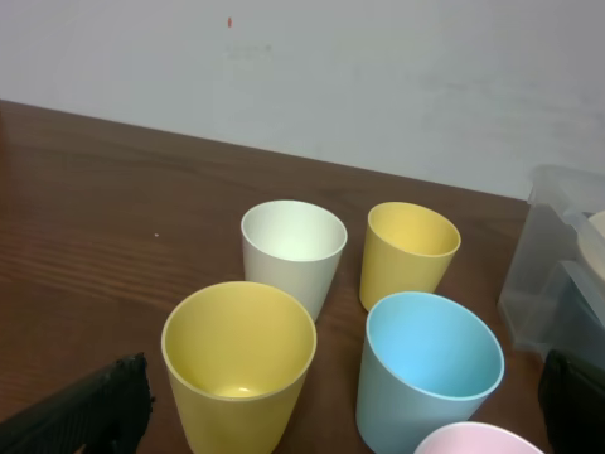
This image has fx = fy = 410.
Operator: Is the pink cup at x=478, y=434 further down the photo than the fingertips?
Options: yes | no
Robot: yes
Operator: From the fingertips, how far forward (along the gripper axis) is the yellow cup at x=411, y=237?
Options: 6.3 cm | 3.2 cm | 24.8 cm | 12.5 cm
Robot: 24.8 cm
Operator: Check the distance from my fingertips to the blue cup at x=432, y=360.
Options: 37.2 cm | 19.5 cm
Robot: 19.5 cm
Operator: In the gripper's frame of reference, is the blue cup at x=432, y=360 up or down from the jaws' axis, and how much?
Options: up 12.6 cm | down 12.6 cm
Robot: down 12.6 cm
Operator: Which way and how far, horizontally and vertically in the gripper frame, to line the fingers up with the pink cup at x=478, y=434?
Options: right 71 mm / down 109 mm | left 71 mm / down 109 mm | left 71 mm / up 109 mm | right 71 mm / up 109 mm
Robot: right 71 mm / down 109 mm
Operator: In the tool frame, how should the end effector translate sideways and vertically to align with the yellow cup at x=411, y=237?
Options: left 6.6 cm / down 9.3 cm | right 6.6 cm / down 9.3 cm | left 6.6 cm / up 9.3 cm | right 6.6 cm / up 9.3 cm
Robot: right 6.6 cm / down 9.3 cm
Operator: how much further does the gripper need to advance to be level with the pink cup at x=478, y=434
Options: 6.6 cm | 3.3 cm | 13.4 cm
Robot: 6.6 cm
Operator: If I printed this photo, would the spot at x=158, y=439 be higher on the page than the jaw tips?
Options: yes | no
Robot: no
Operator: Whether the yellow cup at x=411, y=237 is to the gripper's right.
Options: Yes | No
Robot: Yes
